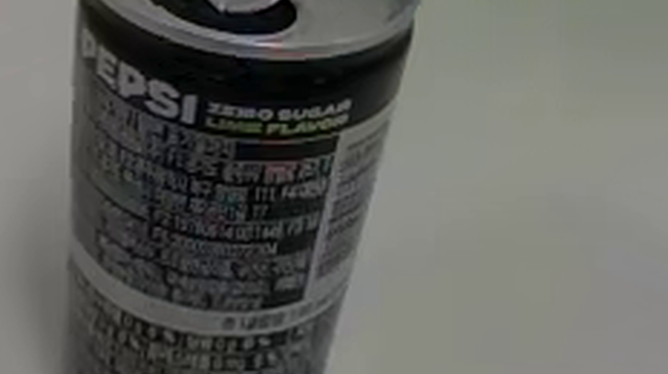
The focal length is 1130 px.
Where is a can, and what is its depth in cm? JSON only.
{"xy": [234, 93], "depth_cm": 15.7}
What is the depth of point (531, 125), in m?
0.332
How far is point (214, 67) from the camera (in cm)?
15.6
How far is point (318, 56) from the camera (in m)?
0.156
